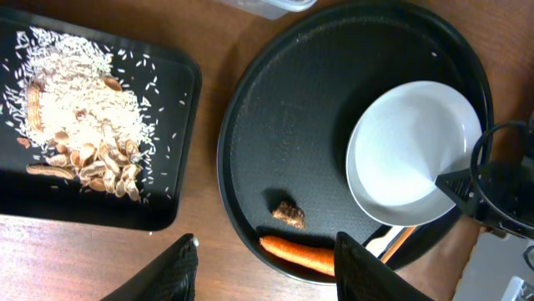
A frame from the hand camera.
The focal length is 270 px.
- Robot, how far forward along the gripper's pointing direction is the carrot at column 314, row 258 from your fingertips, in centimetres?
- 18 centimetres
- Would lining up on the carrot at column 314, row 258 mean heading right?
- yes
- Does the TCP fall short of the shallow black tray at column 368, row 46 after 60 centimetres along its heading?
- no
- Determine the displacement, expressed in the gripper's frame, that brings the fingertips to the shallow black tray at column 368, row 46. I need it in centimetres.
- right: 12 centimetres, up: 4 centimetres, forward: 27 centimetres
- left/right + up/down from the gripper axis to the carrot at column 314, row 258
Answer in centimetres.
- right: 6 centimetres, down: 21 centimetres
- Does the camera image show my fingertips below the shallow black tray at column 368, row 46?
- yes
